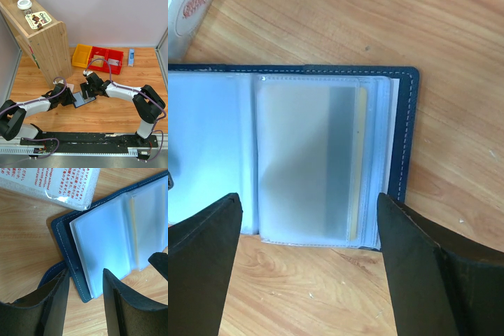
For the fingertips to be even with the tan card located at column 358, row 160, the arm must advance 2.2 centimetres.
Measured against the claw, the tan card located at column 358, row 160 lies right.
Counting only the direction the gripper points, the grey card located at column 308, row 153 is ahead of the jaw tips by 2.7 centimetres.
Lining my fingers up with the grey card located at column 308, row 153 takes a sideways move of 0.6 centimetres to the right.
